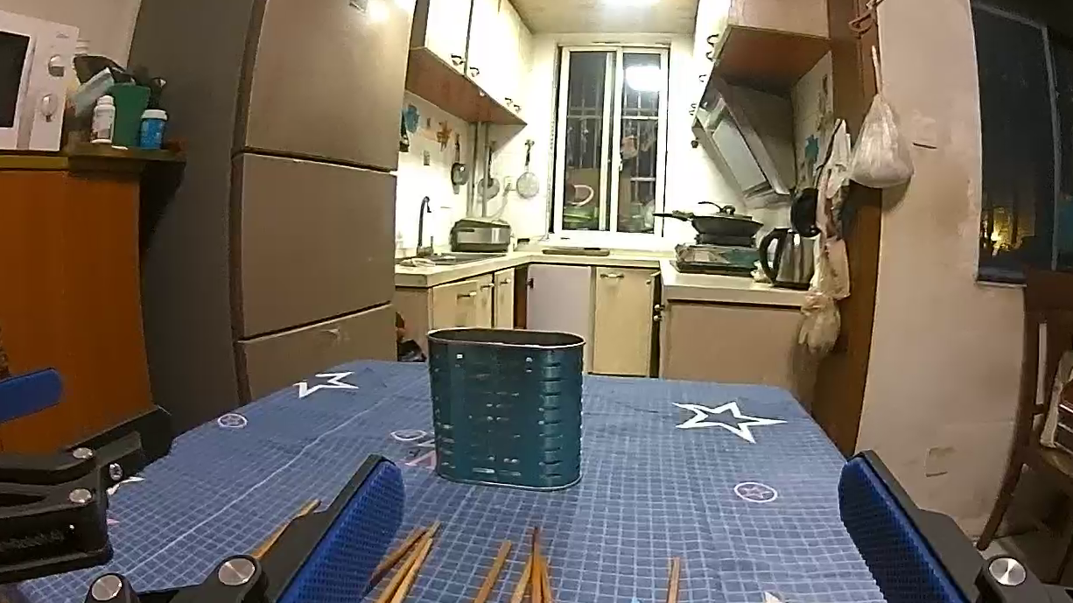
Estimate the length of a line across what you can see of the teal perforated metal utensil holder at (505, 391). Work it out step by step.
Actual size ≈ 14.1 cm
Opposite edges: (432, 406), (580, 411)
Size in pixels = √((580 − 432)² + (411 − 406)²) = 148 px
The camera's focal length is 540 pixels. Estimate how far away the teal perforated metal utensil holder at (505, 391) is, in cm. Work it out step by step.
Depth = focal length × actual size / size in pixels = 540 × 14.1 / 148 = 51.4 cm
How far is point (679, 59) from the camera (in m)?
3.44
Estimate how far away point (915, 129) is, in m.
1.31
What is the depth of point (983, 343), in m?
1.37
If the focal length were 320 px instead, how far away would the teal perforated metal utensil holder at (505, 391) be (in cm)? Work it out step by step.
Depth = focal length × actual size / size in pixels = 320 × 14.1 / 148 = 30.5 cm
